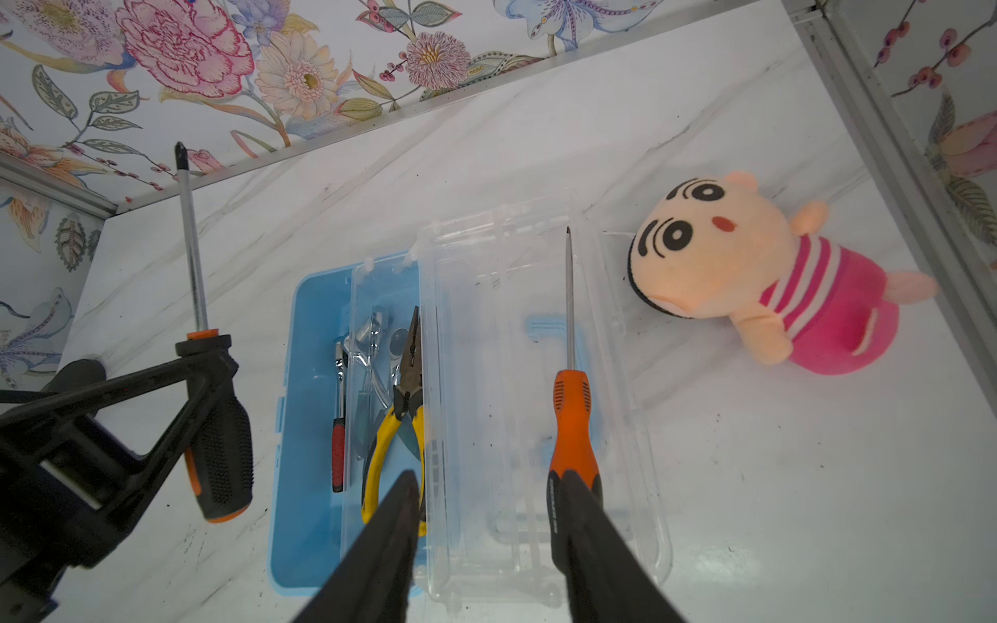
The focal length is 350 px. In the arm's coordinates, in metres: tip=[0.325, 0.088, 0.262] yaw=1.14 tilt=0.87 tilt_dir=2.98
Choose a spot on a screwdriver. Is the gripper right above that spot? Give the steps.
Screwdriver: at (573, 394)
Where the gripper would land: (563, 453)
Error right in the image ≈ 0.020 m
Error up in the image ≈ 0.036 m
Image right, in the arm's axes = (cos(yaw), sin(yaw)) = (cos(1.14), sin(1.14)) = (0.418, 0.909)
Image up, in the arm's axes = (-sin(yaw), cos(yaw)) = (-0.909, 0.418)
Move = error right × image right + error up × image up = 0.020 × (0.418, 0.909) + 0.036 × (-0.909, 0.418) = (-0.024, 0.033) m
New position = tip + move = (0.325, 0.088) + (-0.024, 0.033) = (0.301, 0.121) m
Length of the move = √((-0.024)² + 0.033²) = 0.041 m
Lined up (within 0.02 m)? 0.041 ≥ 0.02, so no
